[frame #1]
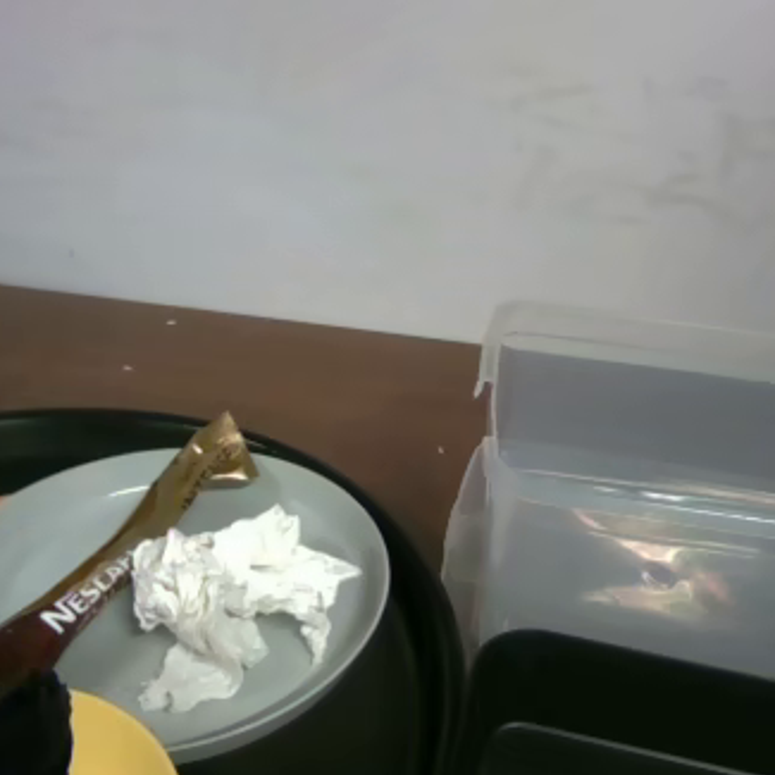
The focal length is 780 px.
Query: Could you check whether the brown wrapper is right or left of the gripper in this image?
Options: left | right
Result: left
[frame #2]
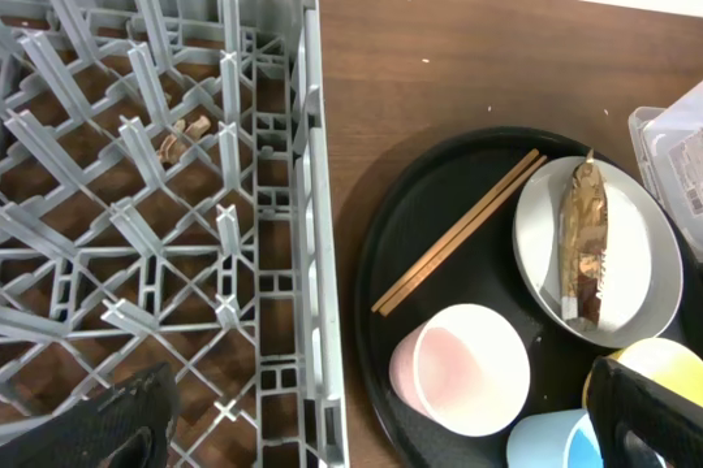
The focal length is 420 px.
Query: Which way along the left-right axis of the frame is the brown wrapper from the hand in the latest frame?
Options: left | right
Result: right
